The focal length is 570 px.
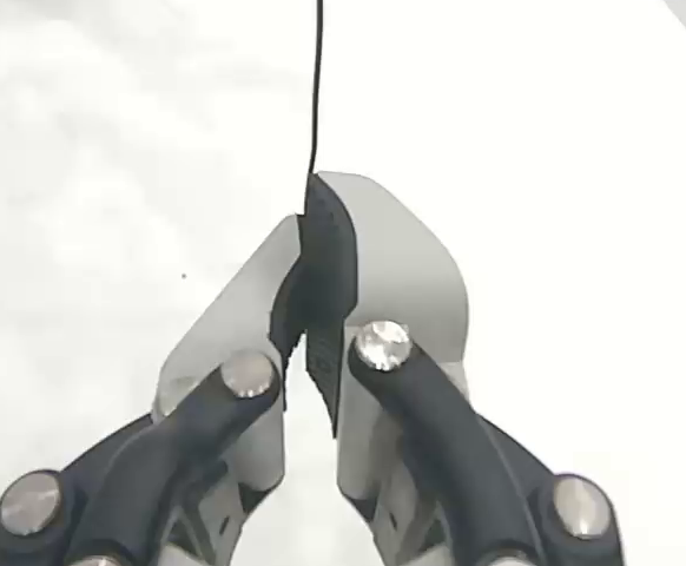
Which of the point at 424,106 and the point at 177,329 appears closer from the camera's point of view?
the point at 177,329

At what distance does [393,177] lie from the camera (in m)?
0.331

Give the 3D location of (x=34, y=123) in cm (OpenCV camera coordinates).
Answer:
(-16.0, -8.1, 28.8)

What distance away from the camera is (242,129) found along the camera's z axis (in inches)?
12.44

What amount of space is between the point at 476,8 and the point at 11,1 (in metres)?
0.298

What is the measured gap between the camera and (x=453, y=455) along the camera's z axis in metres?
0.075

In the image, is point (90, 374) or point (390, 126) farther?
point (390, 126)

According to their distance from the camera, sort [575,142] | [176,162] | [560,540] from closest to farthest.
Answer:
[560,540] → [176,162] → [575,142]

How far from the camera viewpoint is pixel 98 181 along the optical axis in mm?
290

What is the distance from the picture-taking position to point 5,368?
25.9cm

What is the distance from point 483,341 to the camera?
0.315 meters

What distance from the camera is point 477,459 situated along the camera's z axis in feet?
0.246

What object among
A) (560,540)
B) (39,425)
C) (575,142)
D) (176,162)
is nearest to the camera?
(560,540)

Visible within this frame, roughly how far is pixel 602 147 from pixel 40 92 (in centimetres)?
34.3

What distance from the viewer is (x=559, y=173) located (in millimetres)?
360

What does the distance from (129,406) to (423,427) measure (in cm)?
21.7

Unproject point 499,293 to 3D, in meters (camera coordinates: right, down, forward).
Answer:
(0.085, 0.005, 0.325)

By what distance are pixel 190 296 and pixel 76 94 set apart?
0.419ft

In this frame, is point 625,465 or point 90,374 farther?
point 625,465

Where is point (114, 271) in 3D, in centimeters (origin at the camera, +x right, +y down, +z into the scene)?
(-10.9, -0.6, 28.0)

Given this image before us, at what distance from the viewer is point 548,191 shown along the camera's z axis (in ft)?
1.162

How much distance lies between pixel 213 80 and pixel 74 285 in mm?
134

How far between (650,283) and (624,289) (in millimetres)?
19
